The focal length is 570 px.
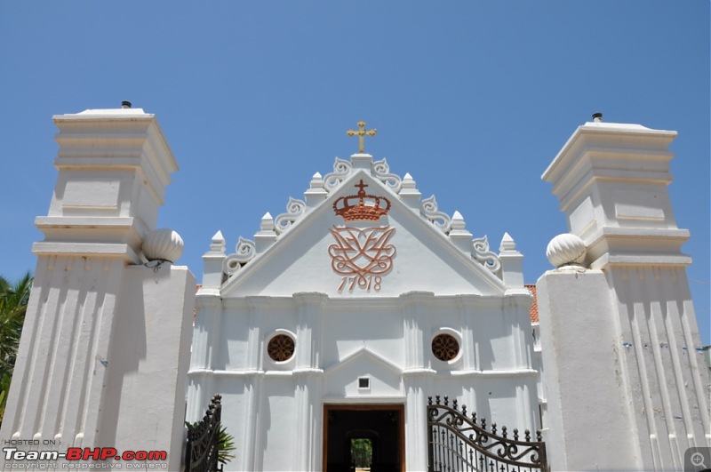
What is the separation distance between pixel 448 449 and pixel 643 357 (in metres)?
2.51

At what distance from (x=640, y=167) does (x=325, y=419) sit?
1033 cm

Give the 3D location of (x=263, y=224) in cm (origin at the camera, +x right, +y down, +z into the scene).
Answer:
(-256, -32, 1584)

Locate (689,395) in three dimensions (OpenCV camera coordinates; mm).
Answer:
(3035, 1447, 5180)

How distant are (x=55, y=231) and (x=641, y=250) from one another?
561 centimetres

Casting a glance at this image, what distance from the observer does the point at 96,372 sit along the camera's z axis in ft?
16.5

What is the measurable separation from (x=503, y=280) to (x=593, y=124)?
961cm

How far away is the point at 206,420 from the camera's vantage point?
577cm

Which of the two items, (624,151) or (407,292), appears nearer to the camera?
(624,151)

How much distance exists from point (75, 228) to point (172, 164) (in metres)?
1.33

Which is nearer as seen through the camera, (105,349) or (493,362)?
(105,349)

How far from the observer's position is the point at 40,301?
5223 millimetres

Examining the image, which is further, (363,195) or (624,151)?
(363,195)

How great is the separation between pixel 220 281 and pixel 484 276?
6.99m

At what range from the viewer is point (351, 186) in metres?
16.1

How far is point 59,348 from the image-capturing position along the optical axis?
5.07m

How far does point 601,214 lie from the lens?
18.4 feet

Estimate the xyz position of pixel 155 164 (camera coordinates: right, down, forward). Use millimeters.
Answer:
(-2107, -757, 5988)

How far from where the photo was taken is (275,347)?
47.6 ft

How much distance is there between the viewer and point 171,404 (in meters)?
4.98

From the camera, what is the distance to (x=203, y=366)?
14023mm
